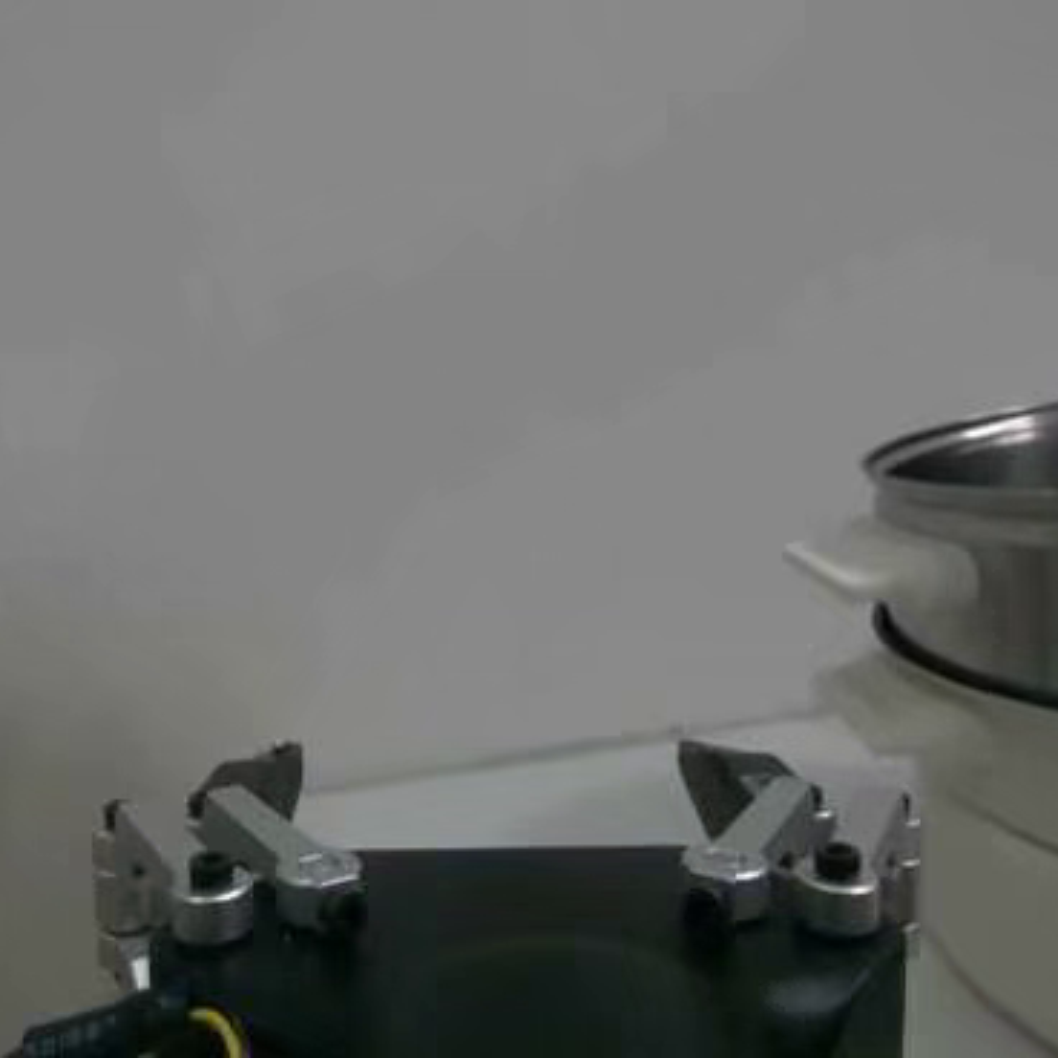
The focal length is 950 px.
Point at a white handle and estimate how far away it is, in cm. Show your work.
Location: (875, 564)
Endpoints: (785, 552), (977, 573)
Span in the image = √((977 − 785)² + (573 − 552)²) = 193 px
True span ≈ 7.4 cm
Depth = focal length × true span ÷ span in the image = 950 × 7.4 ÷ 193 = 36.4 cm
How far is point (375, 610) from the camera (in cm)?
71.0
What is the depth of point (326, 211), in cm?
66.0
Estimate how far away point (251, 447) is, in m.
0.692
